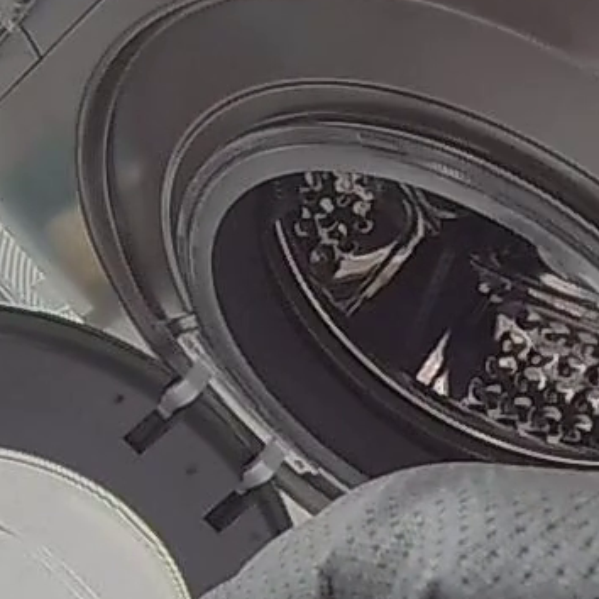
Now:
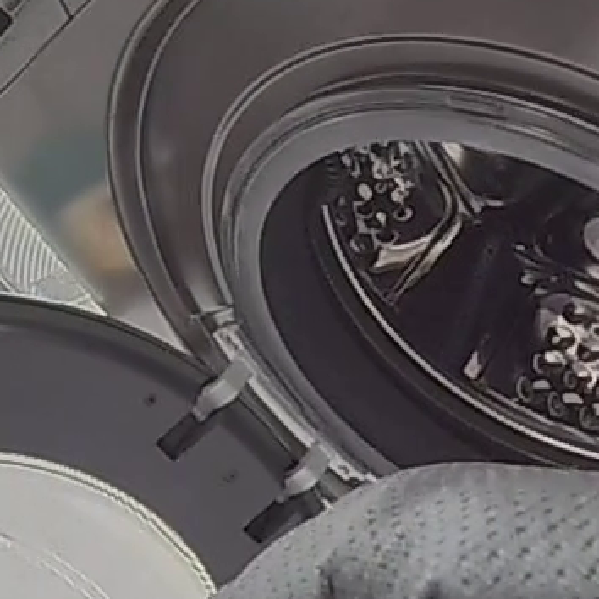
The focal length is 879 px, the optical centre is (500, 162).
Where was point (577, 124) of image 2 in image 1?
[470, 159]
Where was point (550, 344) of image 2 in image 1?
[504, 349]
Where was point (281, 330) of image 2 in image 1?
[236, 335]
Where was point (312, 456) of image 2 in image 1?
[269, 451]
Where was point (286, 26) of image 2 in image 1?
[224, 70]
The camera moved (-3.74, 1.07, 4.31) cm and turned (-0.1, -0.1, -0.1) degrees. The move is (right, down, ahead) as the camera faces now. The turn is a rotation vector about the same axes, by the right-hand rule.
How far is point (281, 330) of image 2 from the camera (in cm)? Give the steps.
Match in image 1: (236, 335)
Lens distortion: too large to triangulate
Estimated depth ≈ 46.2 cm
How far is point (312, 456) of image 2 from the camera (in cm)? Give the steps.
Match in image 1: (269, 451)
Lens distortion: too large to triangulate
Estimated depth ≈ 51.9 cm
